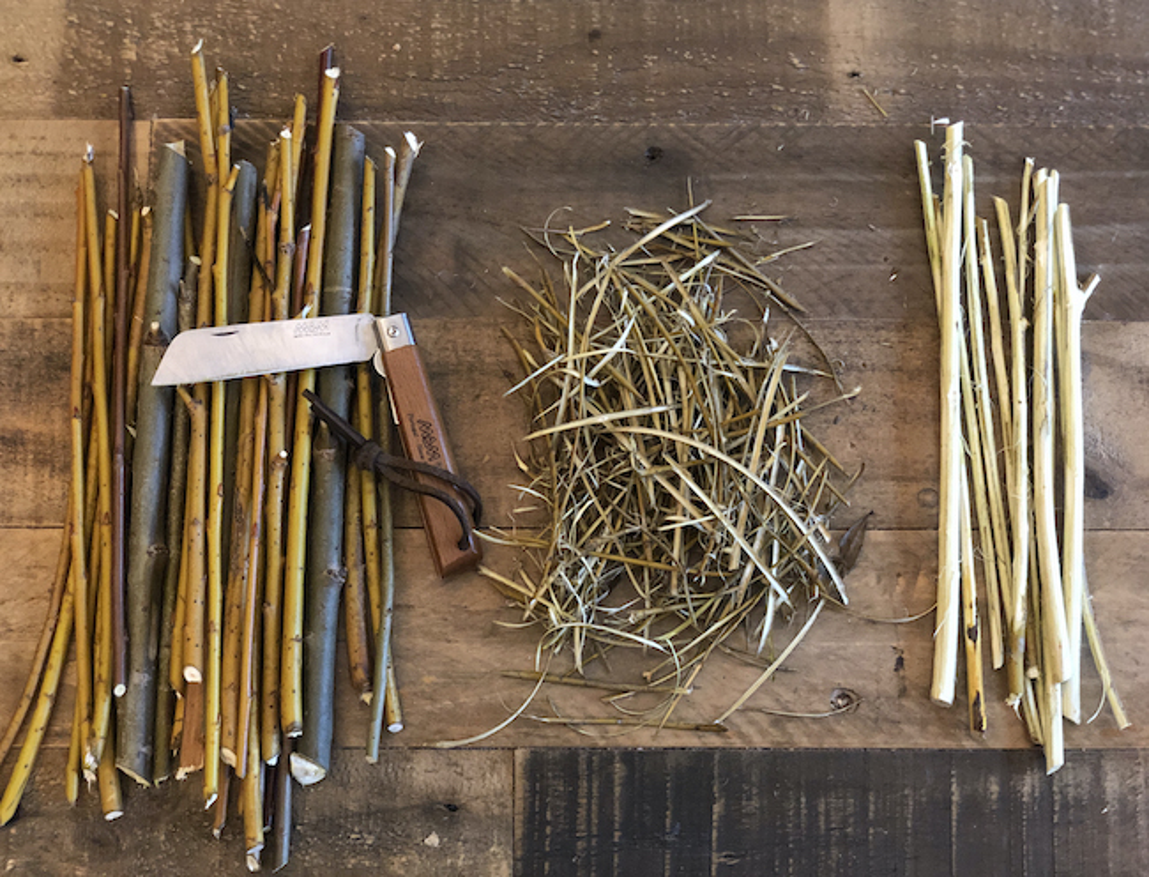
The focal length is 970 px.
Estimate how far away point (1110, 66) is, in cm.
43.5
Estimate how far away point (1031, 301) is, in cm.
42.2
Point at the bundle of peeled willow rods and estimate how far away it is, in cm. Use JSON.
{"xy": [1012, 451], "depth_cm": 40.8}
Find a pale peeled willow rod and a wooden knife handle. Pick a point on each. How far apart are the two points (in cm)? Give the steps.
Pale peeled willow rod: pixel (951, 435), depth ≈ 40.5 cm
Wooden knife handle: pixel (425, 442), depth ≈ 39.7 cm
Gap across the image ≈ 21.9 cm
Depth gap = 40.5 − 39.7 = 0.8 cm
Distance = √(gap across the image² + depth gap²) = √(21.9² + 0.8²) = 21.9 cm
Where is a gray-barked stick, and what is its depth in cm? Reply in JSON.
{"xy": [329, 471], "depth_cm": 39.8}
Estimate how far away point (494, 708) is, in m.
0.405
